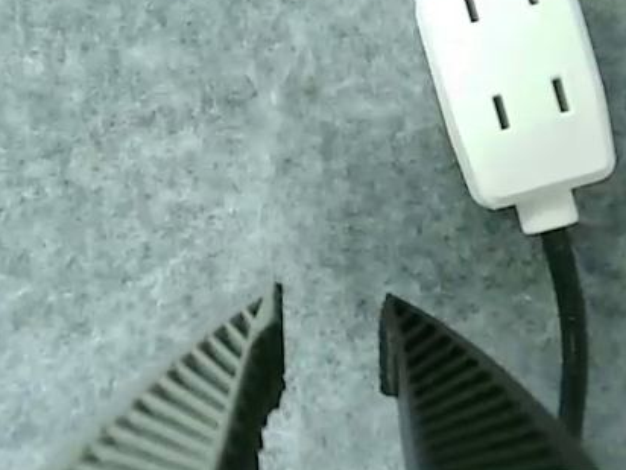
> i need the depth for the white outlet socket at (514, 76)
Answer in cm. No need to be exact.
About 12 cm.
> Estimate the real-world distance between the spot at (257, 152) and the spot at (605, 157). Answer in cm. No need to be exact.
About 7 cm.
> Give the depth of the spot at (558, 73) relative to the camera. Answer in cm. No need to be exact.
About 12 cm.
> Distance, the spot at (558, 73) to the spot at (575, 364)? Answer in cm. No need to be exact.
About 6 cm.
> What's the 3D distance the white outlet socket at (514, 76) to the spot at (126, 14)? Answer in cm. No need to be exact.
About 8 cm.
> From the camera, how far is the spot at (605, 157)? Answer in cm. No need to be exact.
About 12 cm.
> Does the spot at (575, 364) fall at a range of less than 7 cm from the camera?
No.
